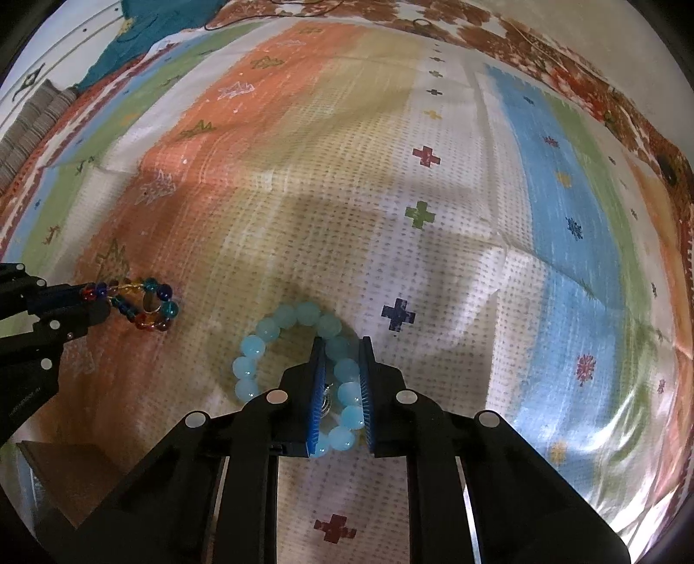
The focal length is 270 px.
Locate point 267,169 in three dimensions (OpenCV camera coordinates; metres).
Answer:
(-0.050, -0.073, 0.154)

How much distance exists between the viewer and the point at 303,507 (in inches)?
3.61

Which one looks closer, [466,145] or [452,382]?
[452,382]

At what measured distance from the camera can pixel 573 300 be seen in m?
0.128

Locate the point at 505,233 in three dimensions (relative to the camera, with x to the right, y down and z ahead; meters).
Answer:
(0.099, -0.031, 0.143)

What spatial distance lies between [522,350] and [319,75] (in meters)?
0.286

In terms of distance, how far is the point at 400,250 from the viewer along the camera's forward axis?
13.6 cm

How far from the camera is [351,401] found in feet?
0.351

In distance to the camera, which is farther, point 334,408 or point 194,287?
point 194,287

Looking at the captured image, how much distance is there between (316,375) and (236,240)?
0.299 feet

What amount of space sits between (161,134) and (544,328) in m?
0.332

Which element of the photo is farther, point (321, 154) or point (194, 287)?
point (321, 154)

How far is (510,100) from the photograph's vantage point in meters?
0.220

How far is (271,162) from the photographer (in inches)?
6.15

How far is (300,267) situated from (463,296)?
84mm

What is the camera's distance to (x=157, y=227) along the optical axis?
0.142m

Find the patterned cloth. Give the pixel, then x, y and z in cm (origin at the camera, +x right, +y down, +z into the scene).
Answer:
(456, 217), at (6.3, -3.8, 14.2)

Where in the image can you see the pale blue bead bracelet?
[299, 343]

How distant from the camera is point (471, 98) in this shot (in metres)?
0.205
